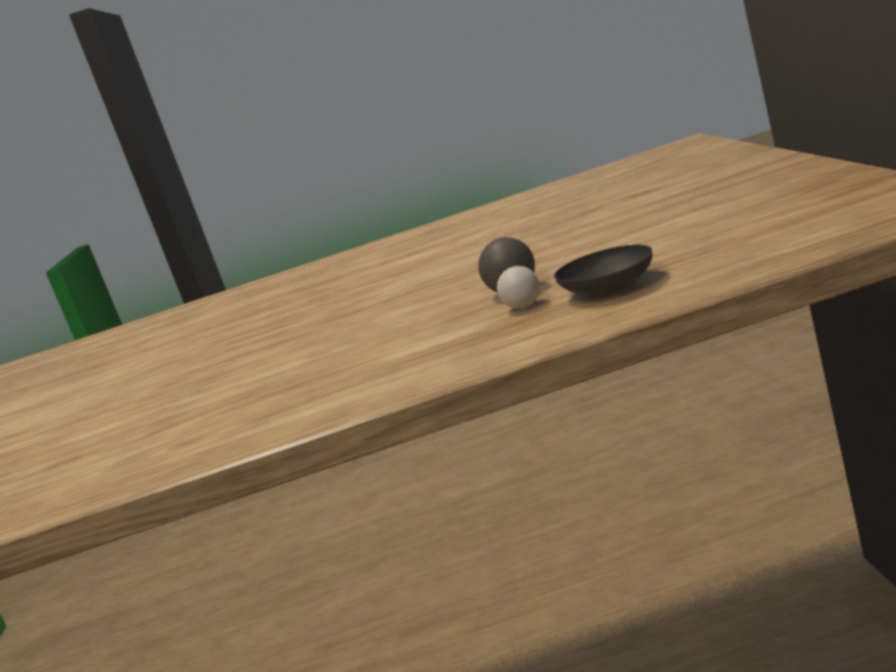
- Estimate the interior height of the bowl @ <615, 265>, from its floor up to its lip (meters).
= 0.019
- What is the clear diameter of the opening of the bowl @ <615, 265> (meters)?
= 0.089
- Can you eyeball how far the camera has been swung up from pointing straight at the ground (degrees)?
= 74
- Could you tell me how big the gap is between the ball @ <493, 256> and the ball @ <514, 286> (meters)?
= 0.015
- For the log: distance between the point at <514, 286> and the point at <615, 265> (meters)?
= 0.102
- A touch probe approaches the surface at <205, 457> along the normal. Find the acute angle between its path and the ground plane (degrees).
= 90
